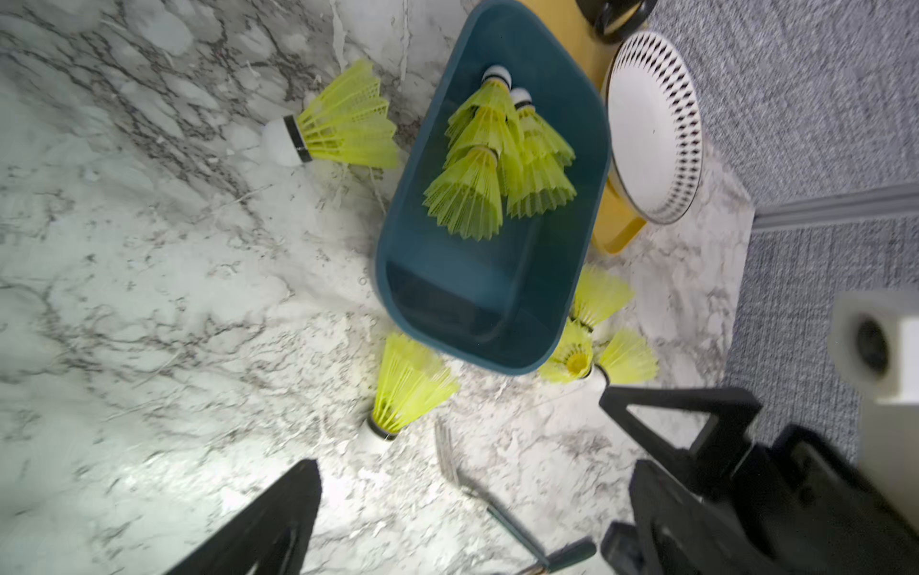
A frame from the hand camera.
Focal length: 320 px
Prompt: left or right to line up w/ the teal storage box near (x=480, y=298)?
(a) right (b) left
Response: a

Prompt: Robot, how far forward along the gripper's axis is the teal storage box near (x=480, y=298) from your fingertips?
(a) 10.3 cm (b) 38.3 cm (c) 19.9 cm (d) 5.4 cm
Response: c

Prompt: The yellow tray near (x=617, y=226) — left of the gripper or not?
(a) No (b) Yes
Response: a

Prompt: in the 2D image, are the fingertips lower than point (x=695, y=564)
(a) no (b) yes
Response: a

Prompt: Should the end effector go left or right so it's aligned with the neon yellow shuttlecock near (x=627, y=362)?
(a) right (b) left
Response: a

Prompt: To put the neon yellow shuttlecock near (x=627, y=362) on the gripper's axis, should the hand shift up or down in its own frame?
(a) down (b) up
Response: a

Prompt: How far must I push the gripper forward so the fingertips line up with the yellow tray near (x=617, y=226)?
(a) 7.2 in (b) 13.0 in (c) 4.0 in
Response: b

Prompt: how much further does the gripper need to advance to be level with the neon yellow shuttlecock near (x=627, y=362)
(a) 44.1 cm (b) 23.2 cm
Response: b

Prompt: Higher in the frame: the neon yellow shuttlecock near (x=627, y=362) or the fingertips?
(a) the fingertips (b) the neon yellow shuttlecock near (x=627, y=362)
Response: b

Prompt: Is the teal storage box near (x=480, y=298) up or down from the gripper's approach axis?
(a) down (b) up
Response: a

